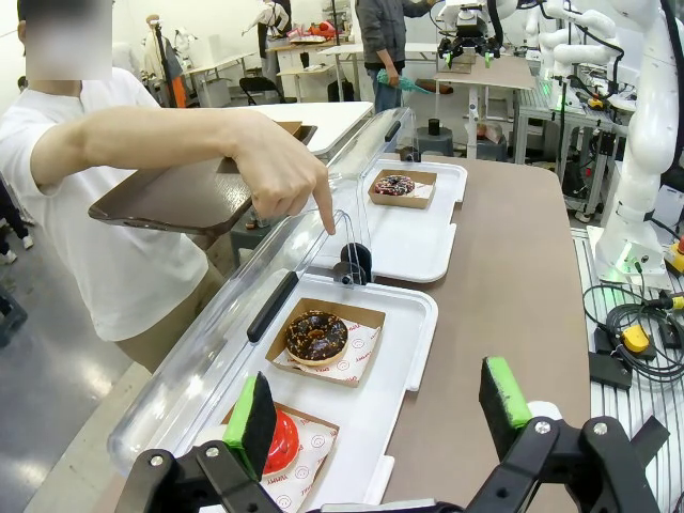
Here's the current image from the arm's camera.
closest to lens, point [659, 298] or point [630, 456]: point [630, 456]
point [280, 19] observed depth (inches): 122.5
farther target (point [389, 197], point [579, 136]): point [579, 136]
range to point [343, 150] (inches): 27.6
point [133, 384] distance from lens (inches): 61.3
